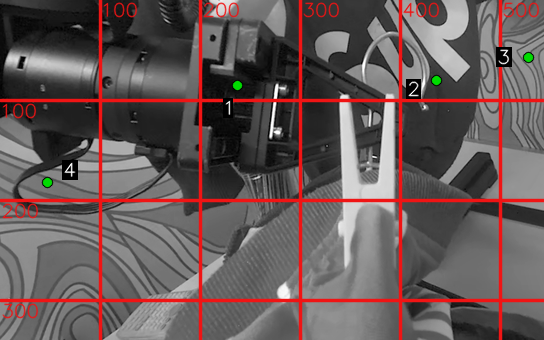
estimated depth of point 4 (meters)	0.706
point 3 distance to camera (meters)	0.595
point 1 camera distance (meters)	0.215
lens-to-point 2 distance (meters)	0.425
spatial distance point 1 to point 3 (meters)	0.597
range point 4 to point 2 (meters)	0.583
